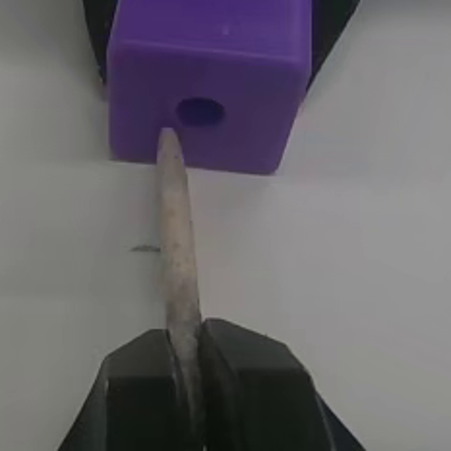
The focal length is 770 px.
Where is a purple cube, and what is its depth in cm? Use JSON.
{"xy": [211, 31], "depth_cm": 10.8}
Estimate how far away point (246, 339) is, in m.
0.094
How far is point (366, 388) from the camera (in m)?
0.112
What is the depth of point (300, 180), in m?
0.129
